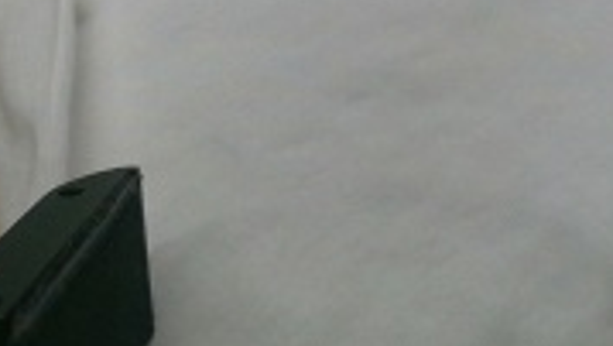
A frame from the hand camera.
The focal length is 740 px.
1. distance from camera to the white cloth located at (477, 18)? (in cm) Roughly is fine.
Around 12 cm.
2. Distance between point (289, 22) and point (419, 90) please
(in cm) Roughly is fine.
About 3 cm apart.
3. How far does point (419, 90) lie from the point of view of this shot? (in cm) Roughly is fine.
The depth is 11 cm.
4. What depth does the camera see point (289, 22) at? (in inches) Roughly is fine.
5 in.
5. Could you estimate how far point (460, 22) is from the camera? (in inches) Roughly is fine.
5 in from the camera.
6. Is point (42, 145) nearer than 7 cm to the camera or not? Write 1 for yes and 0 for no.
0
